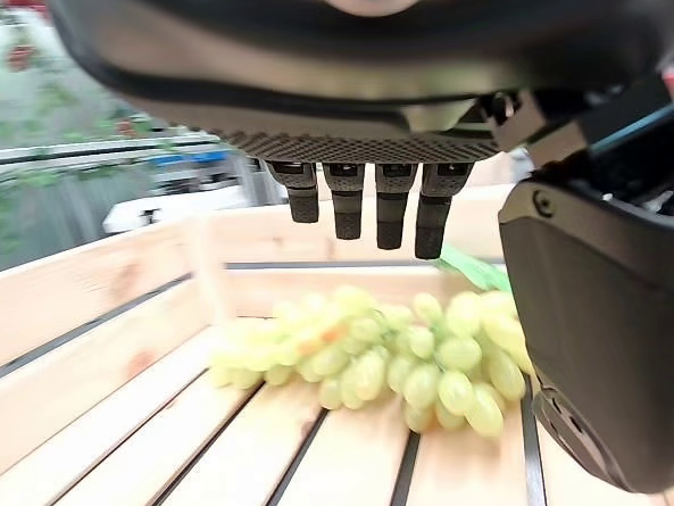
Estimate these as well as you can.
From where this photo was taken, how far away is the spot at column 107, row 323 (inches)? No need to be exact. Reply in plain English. Looking through the camera, the spot at column 107, row 323 is about 13 in away.
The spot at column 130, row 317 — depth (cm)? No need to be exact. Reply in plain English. The range from the camera to the spot at column 130, row 317 is 35 cm.
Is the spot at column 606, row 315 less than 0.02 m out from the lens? no
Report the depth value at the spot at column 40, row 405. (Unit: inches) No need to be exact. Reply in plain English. The z-distance from the camera to the spot at column 40, row 405 is 11 in.
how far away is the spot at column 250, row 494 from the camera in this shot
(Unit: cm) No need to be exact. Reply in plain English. The estimated depth of the spot at column 250, row 494 from the camera is 18 cm.
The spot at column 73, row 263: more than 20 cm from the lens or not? yes
